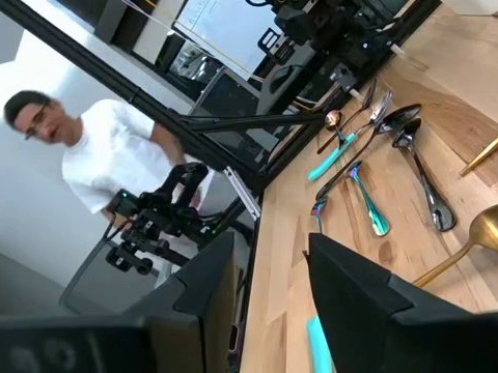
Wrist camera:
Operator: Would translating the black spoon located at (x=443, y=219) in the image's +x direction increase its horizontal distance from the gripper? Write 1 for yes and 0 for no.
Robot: 1
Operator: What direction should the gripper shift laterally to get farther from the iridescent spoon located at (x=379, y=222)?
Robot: Left
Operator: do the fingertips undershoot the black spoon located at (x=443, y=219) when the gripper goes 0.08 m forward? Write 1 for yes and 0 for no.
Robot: 1
